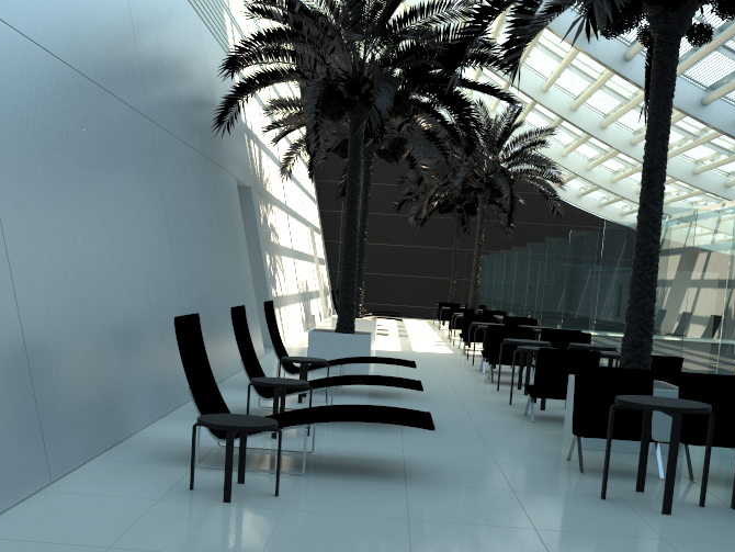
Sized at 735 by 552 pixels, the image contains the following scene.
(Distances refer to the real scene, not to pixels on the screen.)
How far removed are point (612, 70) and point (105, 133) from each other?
48.6 ft

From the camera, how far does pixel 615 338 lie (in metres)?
15.0

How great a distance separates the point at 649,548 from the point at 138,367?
16.9 ft

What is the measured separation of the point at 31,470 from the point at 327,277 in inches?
1299

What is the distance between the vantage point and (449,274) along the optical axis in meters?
40.3

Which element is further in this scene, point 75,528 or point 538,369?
point 538,369

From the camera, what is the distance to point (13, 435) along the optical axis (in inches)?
232

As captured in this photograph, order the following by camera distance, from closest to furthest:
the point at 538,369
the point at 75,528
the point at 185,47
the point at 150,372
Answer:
the point at 75,528 < the point at 150,372 < the point at 538,369 < the point at 185,47

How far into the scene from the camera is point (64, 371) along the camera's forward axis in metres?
7.02

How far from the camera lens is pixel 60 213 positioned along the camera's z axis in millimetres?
7624

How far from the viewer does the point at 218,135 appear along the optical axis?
54.2ft

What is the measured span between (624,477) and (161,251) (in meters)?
5.66

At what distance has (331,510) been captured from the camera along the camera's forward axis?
6.16 m

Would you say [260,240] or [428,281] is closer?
[260,240]

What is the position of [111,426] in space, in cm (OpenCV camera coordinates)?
(-215, 126, 788)

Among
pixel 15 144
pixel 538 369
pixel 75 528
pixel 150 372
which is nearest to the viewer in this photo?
pixel 75 528

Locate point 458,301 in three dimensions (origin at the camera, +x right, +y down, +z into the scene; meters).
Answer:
(3.76, 1.10, 40.28)

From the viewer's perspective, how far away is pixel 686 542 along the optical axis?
19.7ft

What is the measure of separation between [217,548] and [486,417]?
6506 mm

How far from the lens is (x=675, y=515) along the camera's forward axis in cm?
676

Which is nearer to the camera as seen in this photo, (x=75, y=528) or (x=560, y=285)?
(x=75, y=528)

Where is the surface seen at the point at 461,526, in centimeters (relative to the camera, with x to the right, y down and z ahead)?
(60, 160, 600)

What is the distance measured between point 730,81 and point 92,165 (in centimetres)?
1493
